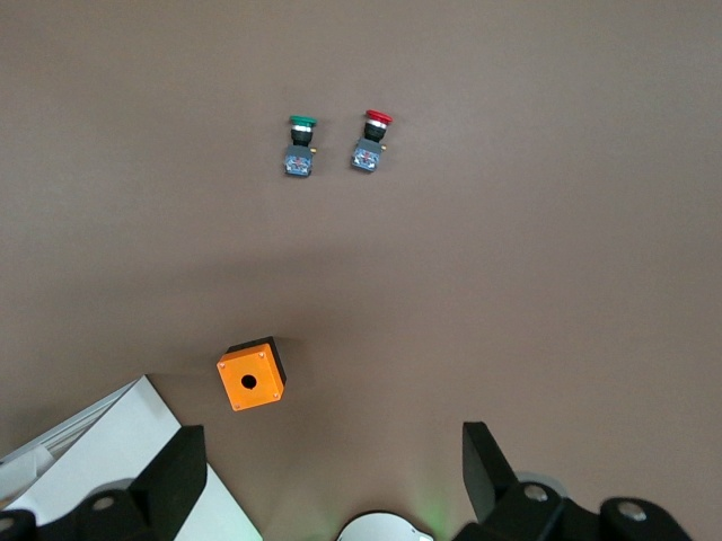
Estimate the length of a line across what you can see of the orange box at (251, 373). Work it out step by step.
Physical span ≈ 9.4 cm
Opposite edges: (242, 344), (262, 404)
Span in pixels = √((262 − 242)² + (404 − 344)²) = 63 px
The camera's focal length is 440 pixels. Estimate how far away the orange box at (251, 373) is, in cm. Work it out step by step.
Depth = focal length × physical span ÷ span in pixels = 440 × 9.4 ÷ 63 = 65.7 cm
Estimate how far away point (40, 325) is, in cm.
66.3
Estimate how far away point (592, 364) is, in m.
0.689
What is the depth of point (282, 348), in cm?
67.8
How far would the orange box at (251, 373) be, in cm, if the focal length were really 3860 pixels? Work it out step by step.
Depth = focal length × physical span ÷ span in pixels = 3860 × 9.4 ÷ 63 = 575.9 cm
